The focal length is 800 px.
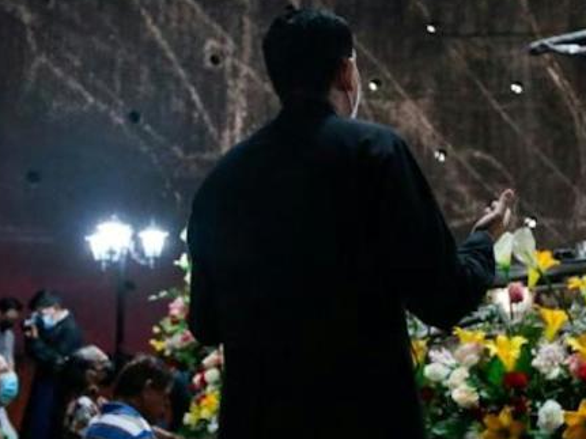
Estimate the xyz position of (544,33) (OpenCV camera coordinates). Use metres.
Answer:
(3.52, -2.61, 10.81)

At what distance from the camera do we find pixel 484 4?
10.8m

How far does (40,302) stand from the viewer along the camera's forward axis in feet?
21.6

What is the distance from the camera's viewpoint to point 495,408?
9.58ft

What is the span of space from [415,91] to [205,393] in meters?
6.98

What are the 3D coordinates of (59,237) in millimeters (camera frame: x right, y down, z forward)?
(-2049, 125, 7268)

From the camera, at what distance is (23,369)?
6.93 m

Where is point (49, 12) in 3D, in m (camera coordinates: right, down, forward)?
(-2.21, -1.90, 7.27)

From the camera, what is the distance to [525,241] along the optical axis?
3.24 meters

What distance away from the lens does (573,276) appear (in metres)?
4.28

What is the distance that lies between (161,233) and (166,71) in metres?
2.26

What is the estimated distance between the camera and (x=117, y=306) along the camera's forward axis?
7.00 meters

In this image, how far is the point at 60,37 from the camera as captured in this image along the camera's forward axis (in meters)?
7.35

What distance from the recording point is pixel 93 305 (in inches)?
297
